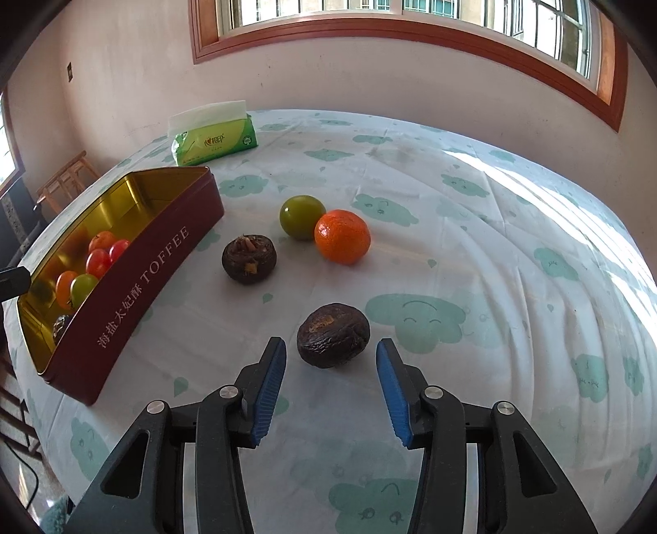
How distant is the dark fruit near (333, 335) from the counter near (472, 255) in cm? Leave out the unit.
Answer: 14.9
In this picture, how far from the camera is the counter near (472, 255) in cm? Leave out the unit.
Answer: 19.3
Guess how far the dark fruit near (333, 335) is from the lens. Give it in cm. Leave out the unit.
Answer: 12.0
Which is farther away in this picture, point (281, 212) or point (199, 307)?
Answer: point (281, 212)
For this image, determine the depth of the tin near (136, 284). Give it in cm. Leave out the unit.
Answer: 14.7
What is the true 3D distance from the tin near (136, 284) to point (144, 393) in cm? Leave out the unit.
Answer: 7.9
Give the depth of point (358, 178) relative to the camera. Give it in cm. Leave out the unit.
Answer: 27.2
